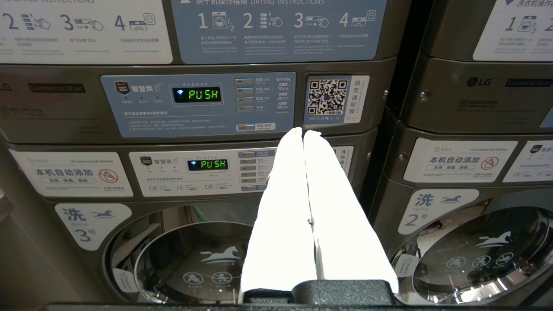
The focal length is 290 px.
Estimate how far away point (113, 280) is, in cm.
71.9
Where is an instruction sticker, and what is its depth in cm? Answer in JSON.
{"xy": [66, 174], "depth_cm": 51.8}
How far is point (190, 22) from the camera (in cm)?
36.7
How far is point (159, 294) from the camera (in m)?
0.759
